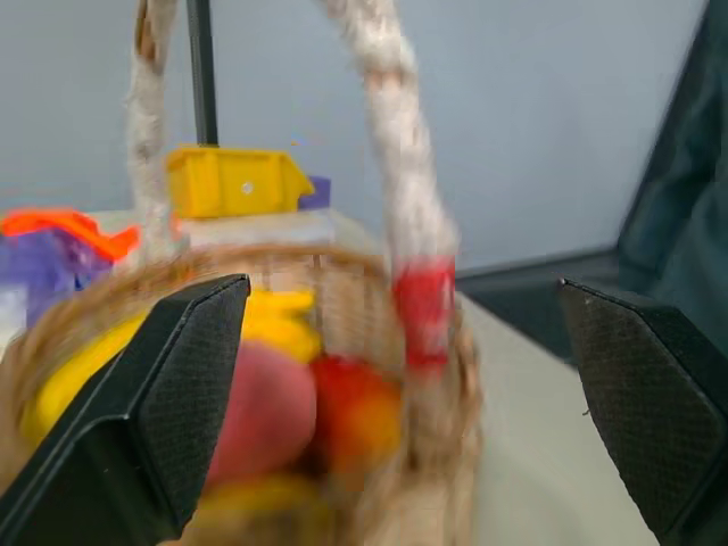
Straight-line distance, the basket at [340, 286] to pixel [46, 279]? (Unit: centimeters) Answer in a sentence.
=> It comes to 23.2 cm.
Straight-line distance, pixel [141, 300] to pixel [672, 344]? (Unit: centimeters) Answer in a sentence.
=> It comes to 24.9 cm.
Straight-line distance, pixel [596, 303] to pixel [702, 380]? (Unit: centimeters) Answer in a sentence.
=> It comes to 2.7 cm.
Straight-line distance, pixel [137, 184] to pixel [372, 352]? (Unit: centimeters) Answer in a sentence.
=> It comes to 16.3 cm.
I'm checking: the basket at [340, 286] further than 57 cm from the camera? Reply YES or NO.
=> NO.
